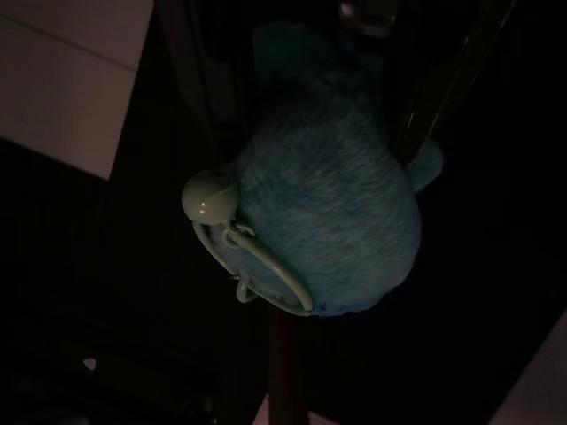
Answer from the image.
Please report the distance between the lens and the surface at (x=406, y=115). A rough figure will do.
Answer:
77 mm
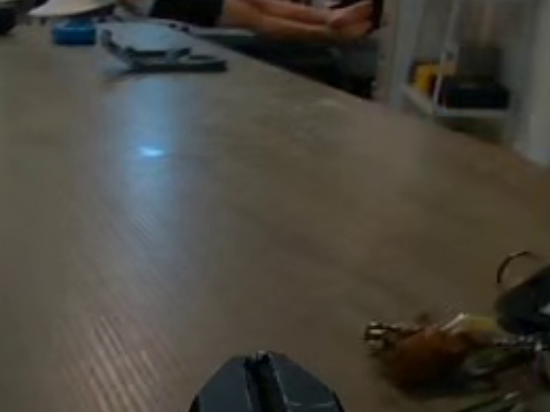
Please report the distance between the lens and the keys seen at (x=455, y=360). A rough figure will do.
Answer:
360 mm
